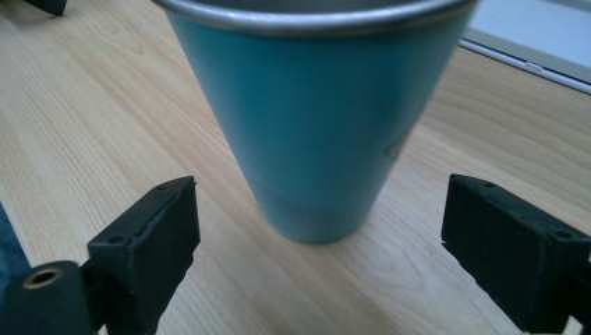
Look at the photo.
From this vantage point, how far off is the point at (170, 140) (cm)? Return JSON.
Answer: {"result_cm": 19.1}
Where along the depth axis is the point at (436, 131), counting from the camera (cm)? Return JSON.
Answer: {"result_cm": 19.2}
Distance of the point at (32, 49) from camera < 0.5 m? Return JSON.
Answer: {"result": true}
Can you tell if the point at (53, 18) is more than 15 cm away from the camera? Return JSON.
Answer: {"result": true}
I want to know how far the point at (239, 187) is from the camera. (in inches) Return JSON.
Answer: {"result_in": 6.6}
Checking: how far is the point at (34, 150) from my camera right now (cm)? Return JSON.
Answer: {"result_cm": 19.0}
